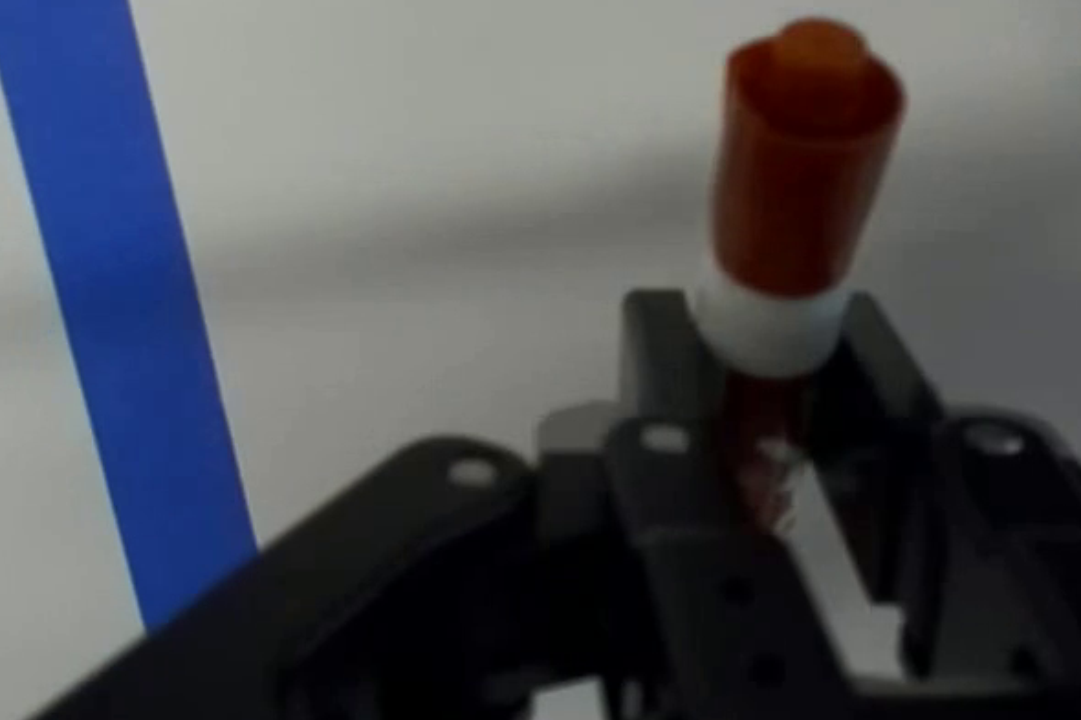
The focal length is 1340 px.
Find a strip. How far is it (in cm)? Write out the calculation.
Pixel: (52, 26)
Edges: (4, 99), (144, 63)
Span in the image = sqrt((144 - 4)^2 + (99 - 63)^2) = 145 px
Actual span: about 2.3 cm
Depth = focal length * actual span / span in the image = 1340 * 2.3 / 145 = 21.3 cm
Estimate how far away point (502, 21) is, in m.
0.222
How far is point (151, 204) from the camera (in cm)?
22.5
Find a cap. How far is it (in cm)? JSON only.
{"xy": [808, 182], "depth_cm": 12.8}
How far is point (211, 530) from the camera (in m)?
0.241
